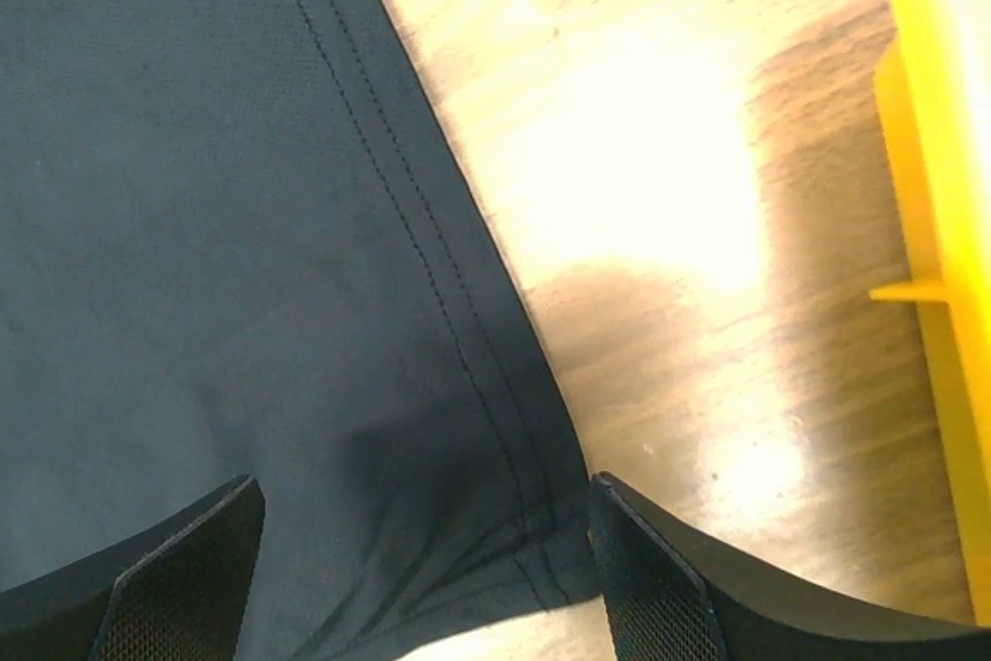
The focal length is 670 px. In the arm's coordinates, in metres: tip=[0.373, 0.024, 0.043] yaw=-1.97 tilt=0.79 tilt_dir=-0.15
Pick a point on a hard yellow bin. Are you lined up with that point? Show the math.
Hard yellow bin: at (935, 69)
Spot straight below the gripper: (449, 467)
Offset right in the picture: about 0.083 m
Offset up in the picture: about 0.070 m
Picture right, in the arm's axes = (cos(yaw), sin(yaw)) = (cos(-1.97), sin(-1.97)) = (-0.389, -0.921)
Picture up, in the arm's axes = (-sin(yaw), cos(yaw)) = (0.921, -0.389)
Move = offset right * picture right + offset up * picture up = 0.083 * (-0.389, -0.921) + 0.070 * (0.921, -0.389) = (0.032, -0.104) m
New position = tip + move = (0.373, 0.024) + (0.032, -0.104) = (0.405, -0.080) m
Distance to move = sqrt(0.032^2 + (-0.104)^2) = 0.109 m
Lined up (within 0.02 m)? 0.109 >= 0.02, so no
